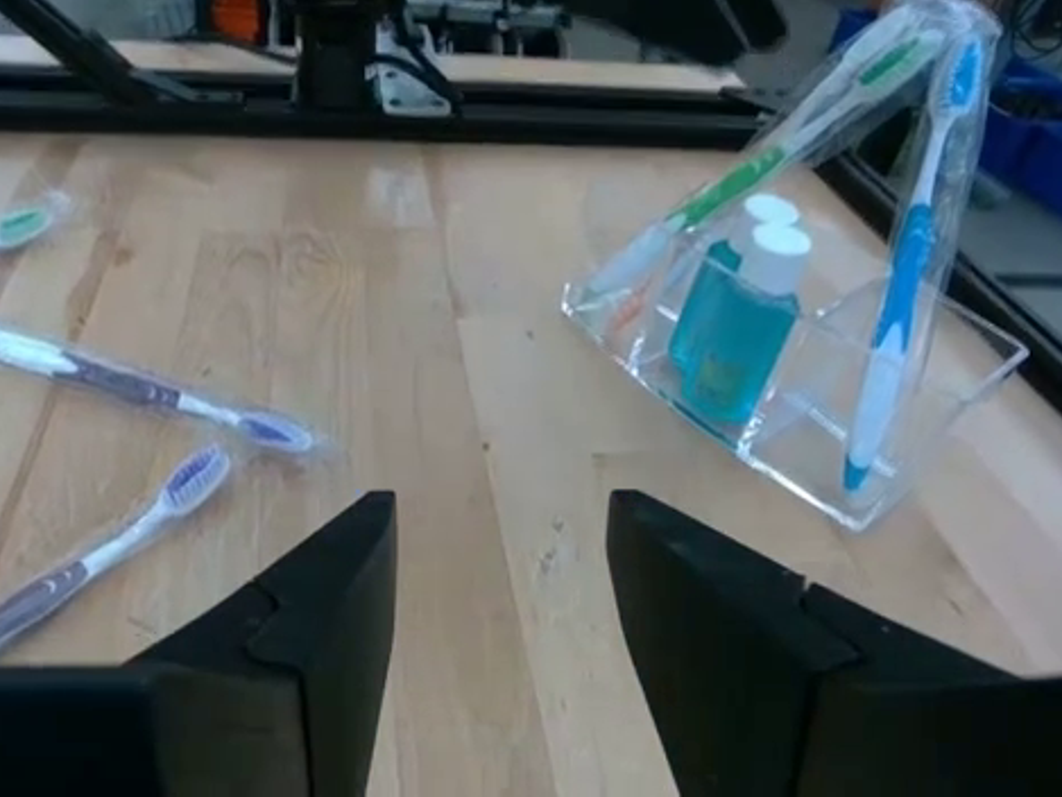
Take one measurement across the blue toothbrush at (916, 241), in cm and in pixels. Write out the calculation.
Actual span: about 18.0 cm
Edge pixels: (847, 490), (973, 38)
Apparent span = sqrt((973 - 847)^2 + (490 - 38)^2) = 469 px
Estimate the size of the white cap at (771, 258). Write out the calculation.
Actual span: about 2.7 cm
Edge pixels: (771, 225), (771, 293)
Apparent span = 293 - 225 = 68 px
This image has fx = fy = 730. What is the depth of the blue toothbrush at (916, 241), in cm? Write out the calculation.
Depth = focal length * actual span / apparent span = 730 * 18.0 / 469 = 28.0 cm
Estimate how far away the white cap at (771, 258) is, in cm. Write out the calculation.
Depth = focal length * actual span / apparent span = 730 * 2.7 / 68 = 29.0 cm
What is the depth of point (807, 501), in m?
0.313
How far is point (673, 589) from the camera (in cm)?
8.3
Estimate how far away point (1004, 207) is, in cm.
249.3
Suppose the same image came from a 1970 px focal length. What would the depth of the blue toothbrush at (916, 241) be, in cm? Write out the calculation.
Depth = focal length * actual span / apparent span = 1970 * 18.0 / 469 = 75.6 cm
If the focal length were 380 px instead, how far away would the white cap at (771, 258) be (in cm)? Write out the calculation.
Depth = focal length * actual span / apparent span = 380 * 2.7 / 68 = 15.1 cm
